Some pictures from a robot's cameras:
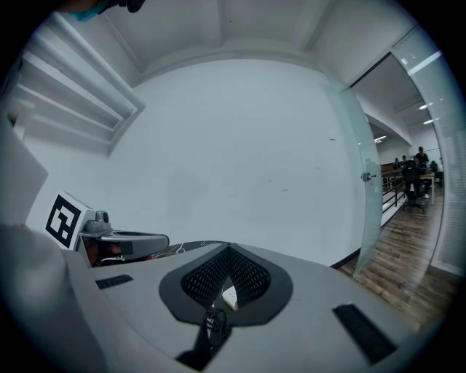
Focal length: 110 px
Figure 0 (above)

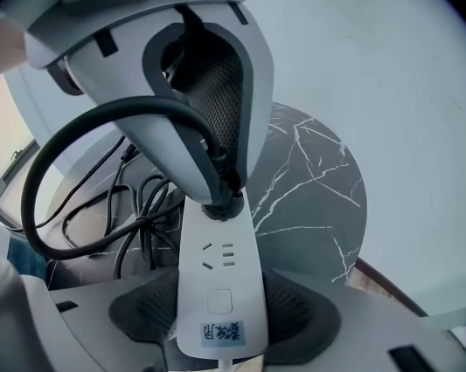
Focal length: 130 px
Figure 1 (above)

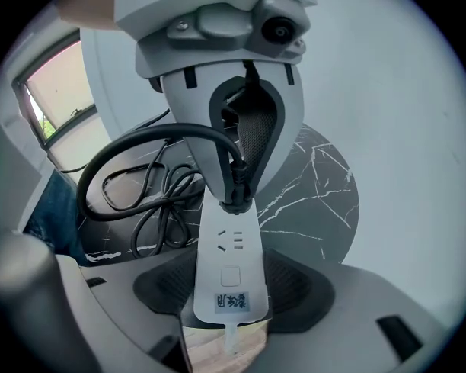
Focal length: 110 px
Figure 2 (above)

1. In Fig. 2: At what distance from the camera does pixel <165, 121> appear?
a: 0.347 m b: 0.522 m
a: 0.347 m
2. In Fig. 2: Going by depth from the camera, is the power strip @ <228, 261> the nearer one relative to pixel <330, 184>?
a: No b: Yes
b: Yes
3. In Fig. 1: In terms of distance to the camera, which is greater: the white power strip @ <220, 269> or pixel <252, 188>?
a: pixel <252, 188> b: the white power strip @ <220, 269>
a: pixel <252, 188>
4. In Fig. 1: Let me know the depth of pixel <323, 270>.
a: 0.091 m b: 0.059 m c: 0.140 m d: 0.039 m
a: 0.091 m
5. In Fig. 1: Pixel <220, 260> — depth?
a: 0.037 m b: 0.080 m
b: 0.080 m
